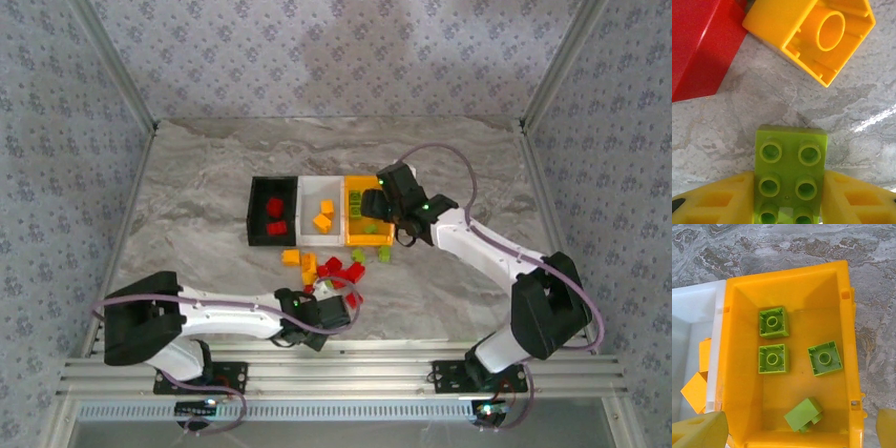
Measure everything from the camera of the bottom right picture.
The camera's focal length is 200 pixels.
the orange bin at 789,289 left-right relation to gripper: Left
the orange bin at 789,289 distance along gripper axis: 137 mm
